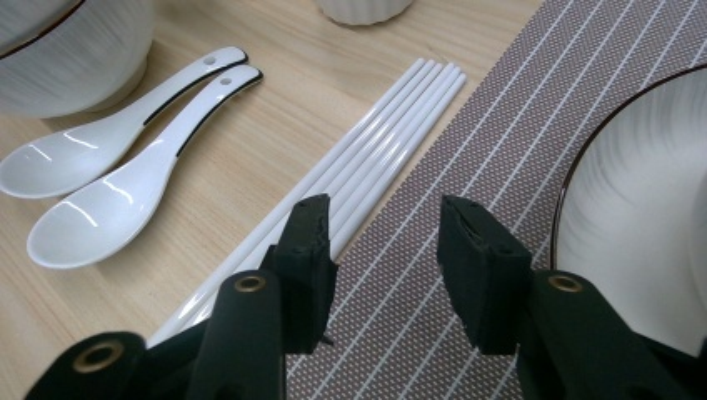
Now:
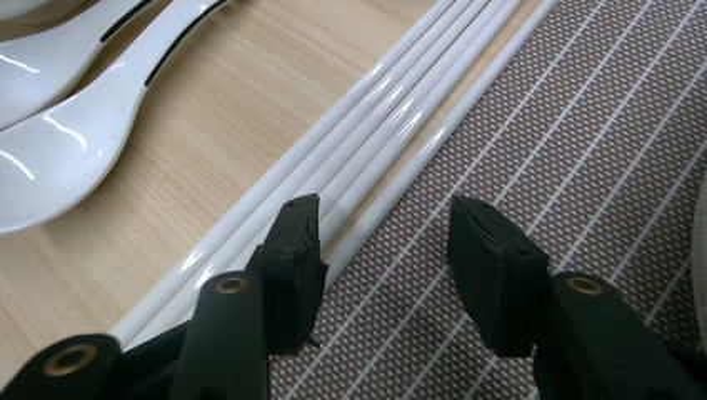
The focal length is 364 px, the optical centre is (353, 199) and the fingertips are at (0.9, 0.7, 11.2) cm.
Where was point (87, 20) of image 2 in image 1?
[134, 110]
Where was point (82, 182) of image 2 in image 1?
[129, 229]
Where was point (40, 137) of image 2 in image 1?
[101, 196]
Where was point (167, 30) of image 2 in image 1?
[194, 114]
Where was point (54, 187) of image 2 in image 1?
[109, 233]
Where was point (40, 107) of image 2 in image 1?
[100, 174]
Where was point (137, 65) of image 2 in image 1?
[172, 141]
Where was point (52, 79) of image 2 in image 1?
[106, 153]
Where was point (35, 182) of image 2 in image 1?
[97, 229]
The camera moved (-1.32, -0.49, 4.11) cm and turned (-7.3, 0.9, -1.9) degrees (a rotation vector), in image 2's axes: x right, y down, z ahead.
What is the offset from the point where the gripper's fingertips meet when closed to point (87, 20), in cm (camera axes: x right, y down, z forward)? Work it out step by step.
Same point in image 1: (134, 110)
Lens distortion: small
Without the rotation = (134, 110) rotated by (7.3, -0.9, 1.9) degrees = (121, 50)
Shift in x = 121 − 87 = 34 px
Pixels from centre = 121 − 353 = -232 px
Depth = (focal length × move right − pixels from centre × move ahead) ÷ shift = (364 × (-1.32) − (-232) × 4.11) ÷ 34 = (-480.48 − (-953.52)) ÷ 34 = 473.04 ÷ 34 = 13.9 cm
Right of the camera ≈ -10.3 cm
Down from the camera ≈ -6.9 cm
From the fingertips = (right, down, depth) − fingertips = (-10.3, -6.9, 13.9) − (0.9, 0.7, 11.2) = (-11.2, -7.6, 2.7) cm
Would closing now pinch that exact spot? no
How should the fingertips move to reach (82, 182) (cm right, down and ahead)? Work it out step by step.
Same point in image 1: (129, 229)
Lens distortion: small
Without the rotation = (129, 229) rotated by (7.3, -0.9, 1.9) degrees = (121, 175)
Shift in x = 121 − 82 = 39 px
Pixels from centre = 121 − 353 = -232 px
Depth = (focal length × move right − pixels from centre × move ahead) ÷ shift = (364 × (-1.32) − (-232) × 4.11) ÷ 39 = (-480.48 − (-953.52)) ÷ 39 = 473.04 ÷ 39 = 12.1 cm
Right of the camera = (x − centre x) × depth ÷ focal length = (82 − 353) × 12.1 ÷ 364 = -9.0 cm
Down from the camera = (y − centre y) × depth ÷ focal length = (182 − 199) × 12.1 ÷ 364 = -0.6 cm
From the fingertips = (right, down, depth) − fingertips = (-9.0, -0.6, 12.1) − (0.9, 0.7, 11.2) = (-9.9, -1.3, 0.9) cm
Would closing now pinch that exact spot? no
